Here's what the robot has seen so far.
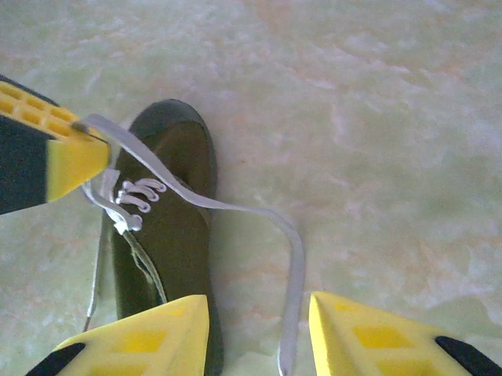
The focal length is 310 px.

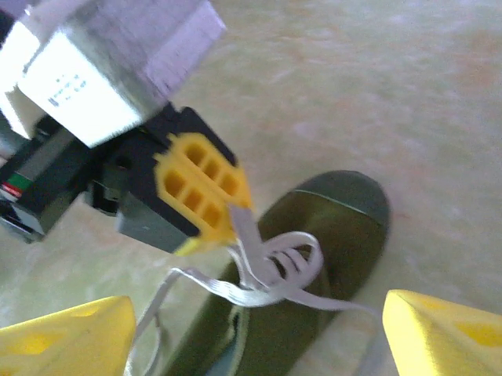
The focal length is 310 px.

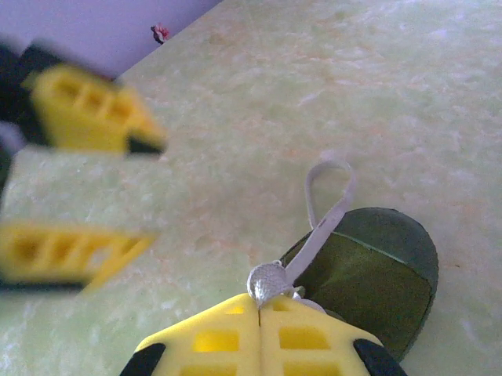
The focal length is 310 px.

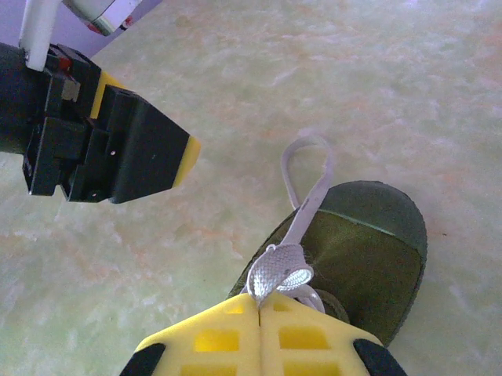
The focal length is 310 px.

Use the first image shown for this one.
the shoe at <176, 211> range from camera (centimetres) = 23.2
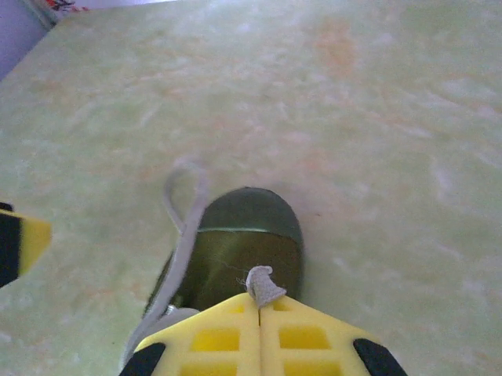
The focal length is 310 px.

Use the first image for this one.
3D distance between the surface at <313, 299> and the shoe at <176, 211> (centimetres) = 16.4
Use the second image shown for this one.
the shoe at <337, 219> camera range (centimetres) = 24.6
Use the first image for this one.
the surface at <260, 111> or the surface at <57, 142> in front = surface at <57, 142>
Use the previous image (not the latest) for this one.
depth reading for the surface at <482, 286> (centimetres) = 19.5
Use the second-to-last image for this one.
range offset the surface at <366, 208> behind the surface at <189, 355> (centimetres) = 14.5
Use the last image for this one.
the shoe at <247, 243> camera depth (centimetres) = 20.4
